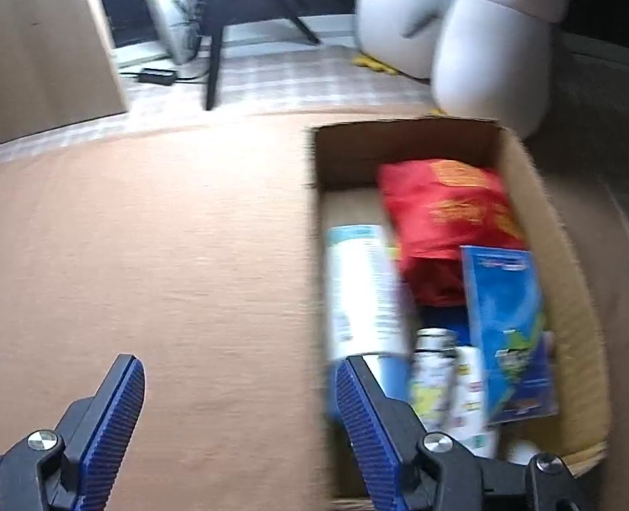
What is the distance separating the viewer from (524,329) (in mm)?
224

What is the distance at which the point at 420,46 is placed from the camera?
15.09 inches

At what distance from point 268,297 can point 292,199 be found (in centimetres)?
9.4

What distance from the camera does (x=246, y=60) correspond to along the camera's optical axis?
0.488 m

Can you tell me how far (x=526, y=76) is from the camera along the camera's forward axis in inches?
11.33

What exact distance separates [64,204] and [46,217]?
0.078 ft

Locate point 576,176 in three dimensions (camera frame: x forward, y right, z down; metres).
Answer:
(0.347, 0.276, -0.079)

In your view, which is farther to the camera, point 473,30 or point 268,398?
point 473,30

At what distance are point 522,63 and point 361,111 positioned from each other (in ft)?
0.593

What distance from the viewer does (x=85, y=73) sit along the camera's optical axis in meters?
0.394

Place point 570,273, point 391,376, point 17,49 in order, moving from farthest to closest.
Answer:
point 17,49 > point 570,273 > point 391,376

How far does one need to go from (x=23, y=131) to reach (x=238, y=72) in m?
0.317

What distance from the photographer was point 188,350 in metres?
0.269

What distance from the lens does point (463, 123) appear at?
29.7 cm

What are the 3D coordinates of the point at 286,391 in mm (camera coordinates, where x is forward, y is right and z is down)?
(252, -16, 89)

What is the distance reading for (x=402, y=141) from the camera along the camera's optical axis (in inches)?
12.19

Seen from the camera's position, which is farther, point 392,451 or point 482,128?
point 482,128

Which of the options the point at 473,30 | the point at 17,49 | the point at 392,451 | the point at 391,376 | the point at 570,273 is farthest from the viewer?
the point at 17,49

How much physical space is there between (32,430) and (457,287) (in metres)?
0.324

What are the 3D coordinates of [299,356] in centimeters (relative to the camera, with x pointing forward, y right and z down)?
(26.6, -0.9, 6.8)

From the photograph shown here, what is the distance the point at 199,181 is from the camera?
0.359m

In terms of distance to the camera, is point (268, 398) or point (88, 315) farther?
point (88, 315)

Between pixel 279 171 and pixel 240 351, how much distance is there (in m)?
0.172
